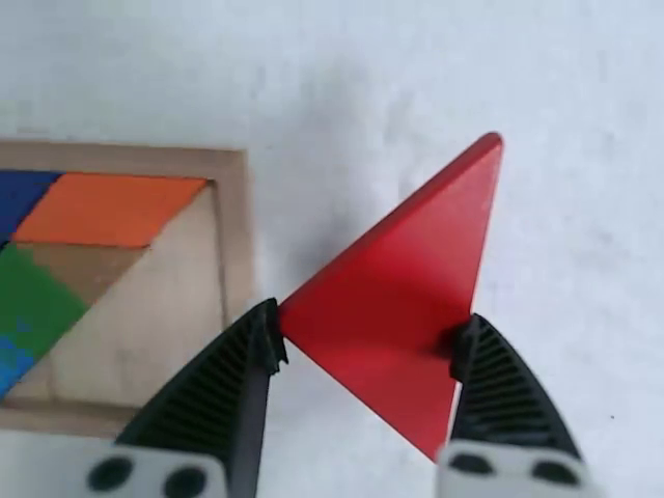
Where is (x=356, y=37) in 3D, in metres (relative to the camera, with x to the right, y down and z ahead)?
(0.004, -0.062, 0.138)

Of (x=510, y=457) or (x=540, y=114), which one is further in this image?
(x=540, y=114)

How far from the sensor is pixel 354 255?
4.43 inches

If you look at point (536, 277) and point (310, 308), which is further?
point (536, 277)

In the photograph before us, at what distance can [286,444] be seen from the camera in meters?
0.19

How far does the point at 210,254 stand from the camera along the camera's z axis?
164 millimetres

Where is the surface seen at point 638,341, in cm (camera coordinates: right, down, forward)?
(10.6, 3.3, 16.8)

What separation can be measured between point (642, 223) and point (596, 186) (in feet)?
0.07

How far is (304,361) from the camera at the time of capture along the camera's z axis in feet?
0.59

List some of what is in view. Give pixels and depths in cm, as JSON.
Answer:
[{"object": "red triangle", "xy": [405, 301], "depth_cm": 11.8}, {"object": "tray", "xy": [232, 239], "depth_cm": 16.1}]

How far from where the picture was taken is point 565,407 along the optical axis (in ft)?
0.59

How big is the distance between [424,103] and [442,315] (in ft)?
0.22

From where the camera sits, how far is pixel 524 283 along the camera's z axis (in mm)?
163

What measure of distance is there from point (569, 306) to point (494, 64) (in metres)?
0.09

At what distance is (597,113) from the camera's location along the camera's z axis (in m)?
0.14

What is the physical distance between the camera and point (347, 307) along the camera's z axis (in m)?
0.12

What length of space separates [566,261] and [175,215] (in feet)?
0.43
